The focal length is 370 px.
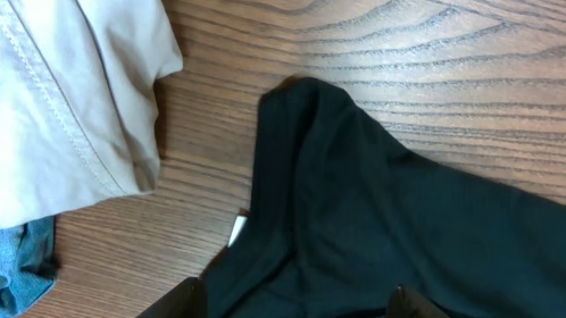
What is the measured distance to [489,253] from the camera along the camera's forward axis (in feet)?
0.785

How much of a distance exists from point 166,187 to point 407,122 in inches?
6.30

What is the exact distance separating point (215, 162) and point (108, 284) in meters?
0.123

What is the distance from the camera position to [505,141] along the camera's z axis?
0.226 metres

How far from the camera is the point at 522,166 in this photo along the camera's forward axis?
0.230 meters

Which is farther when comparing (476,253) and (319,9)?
(476,253)

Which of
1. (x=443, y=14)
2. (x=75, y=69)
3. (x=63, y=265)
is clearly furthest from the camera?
(x=63, y=265)

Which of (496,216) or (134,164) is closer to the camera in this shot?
(134,164)

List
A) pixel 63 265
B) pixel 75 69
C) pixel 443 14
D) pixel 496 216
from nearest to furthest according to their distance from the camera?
pixel 75 69, pixel 443 14, pixel 496 216, pixel 63 265

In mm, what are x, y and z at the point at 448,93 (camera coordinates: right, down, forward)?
(101, -40, 220)

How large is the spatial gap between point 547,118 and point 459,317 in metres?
0.144

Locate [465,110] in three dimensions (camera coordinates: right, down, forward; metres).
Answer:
(0.113, -0.030, 0.222)

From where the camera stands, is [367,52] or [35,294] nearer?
[367,52]

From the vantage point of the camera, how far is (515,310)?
24.6 centimetres

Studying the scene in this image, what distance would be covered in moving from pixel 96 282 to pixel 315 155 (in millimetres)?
182

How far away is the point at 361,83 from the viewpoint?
22.1 cm

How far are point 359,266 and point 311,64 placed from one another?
137 mm

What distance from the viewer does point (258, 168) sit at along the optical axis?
9.30 inches

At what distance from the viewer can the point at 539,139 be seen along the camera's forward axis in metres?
0.225

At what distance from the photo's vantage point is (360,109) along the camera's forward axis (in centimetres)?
22.5

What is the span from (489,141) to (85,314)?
1.007 ft

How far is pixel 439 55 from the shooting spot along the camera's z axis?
0.215 m

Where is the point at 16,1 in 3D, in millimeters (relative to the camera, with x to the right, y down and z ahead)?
(-110, -65, 158)
